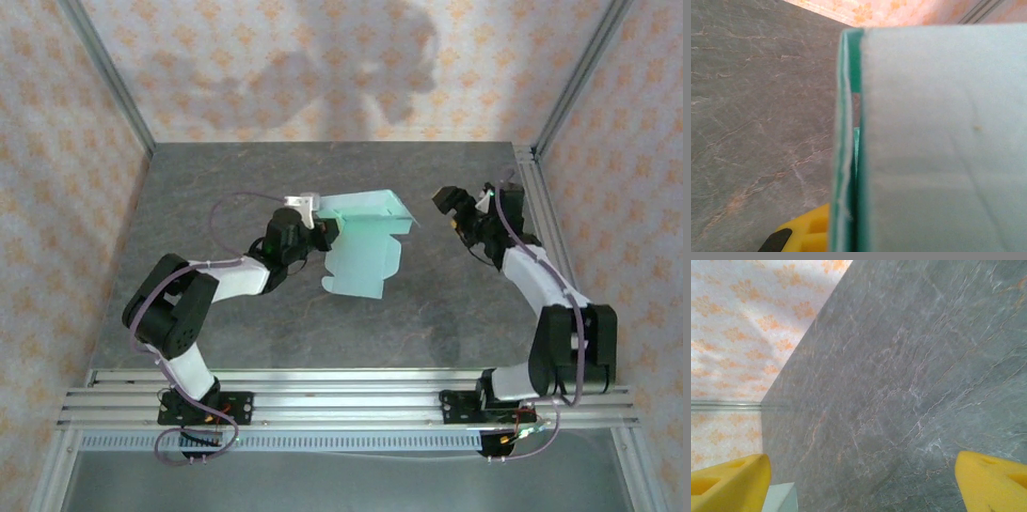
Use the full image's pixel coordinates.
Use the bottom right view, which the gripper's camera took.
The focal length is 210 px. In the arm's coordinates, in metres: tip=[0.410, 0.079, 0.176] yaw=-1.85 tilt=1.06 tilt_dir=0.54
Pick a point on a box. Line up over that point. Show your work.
Box: at (780, 497)
Going straight down, the gripper lands at: (998, 440)
Gap right in the image ≈ -0.191 m
Gap up in the image ≈ -0.071 m
Image right, in the arm's axes = (cos(yaw), sin(yaw)) = (cos(-1.85), sin(-1.85)) = (-0.276, -0.961)
Image up, in the arm's axes = (-sin(yaw), cos(yaw)) = (0.961, -0.276)
Move = gap right × image right + gap up × image up = -0.191 × (-0.276, -0.961) + (-0.071) × (0.961, -0.276) = (-0.016, 0.203) m
Goal = tip + move = (0.410, 0.079) + (-0.016, 0.203) = (0.394, 0.282) m
Length of the move = √((-0.016)² + 0.203²) = 0.204 m
Lined up before the move (within 0.02 m)? 0.204 ≥ 0.02, so no
